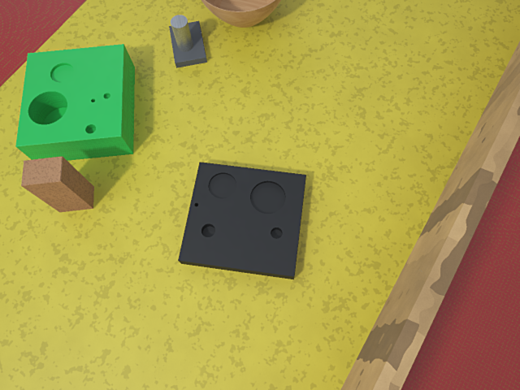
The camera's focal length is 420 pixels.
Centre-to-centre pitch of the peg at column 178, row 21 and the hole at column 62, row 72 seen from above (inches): 7.3
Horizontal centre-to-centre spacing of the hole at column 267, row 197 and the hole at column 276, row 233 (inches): 2.0
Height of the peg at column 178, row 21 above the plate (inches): 2.0
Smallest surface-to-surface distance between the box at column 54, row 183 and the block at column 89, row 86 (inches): 1.8
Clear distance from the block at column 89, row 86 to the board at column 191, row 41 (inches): 2.6
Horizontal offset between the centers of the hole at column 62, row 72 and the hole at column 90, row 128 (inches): 4.3
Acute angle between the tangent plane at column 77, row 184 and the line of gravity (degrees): 0
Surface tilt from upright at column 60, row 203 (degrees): 0
